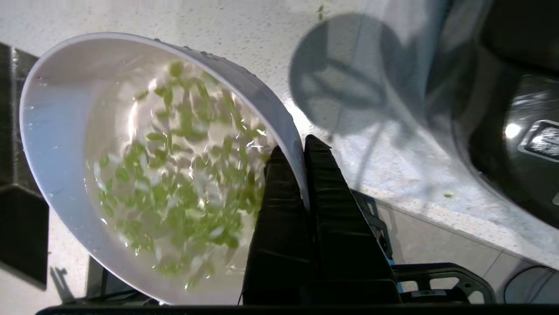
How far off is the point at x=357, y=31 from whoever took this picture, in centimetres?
I'd say 31.7 centimetres.

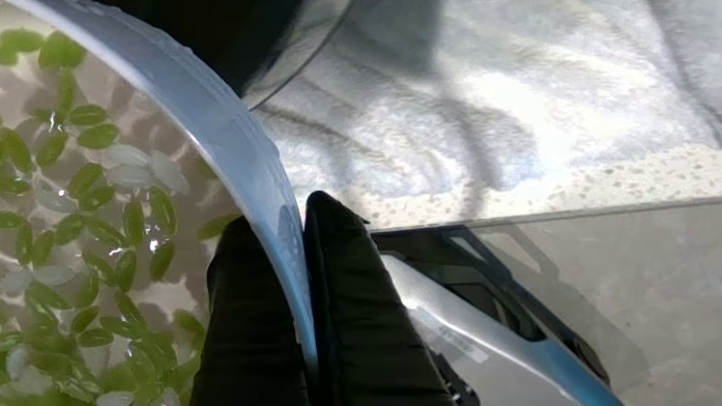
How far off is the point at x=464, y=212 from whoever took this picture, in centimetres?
I'd say 36.8 centimetres.

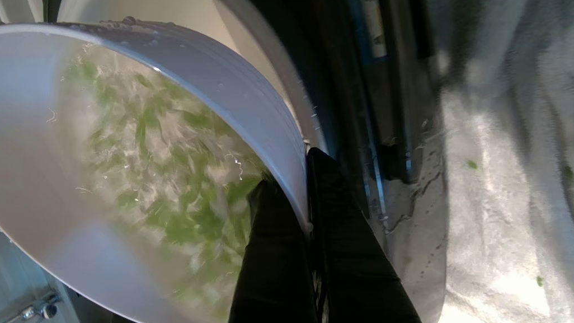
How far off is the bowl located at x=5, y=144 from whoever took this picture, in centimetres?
I'd say 12.8 centimetres.

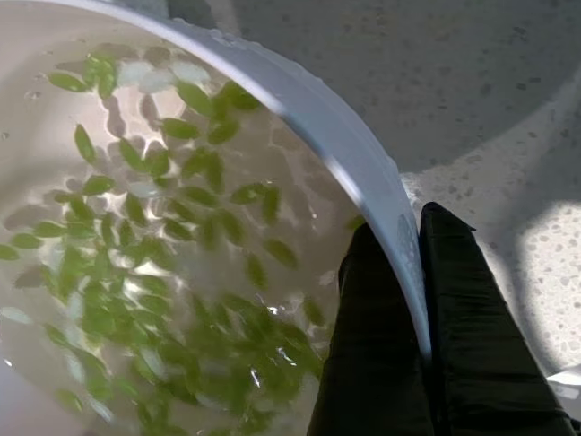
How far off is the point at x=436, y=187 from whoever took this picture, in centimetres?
I'd say 22.1 centimetres.

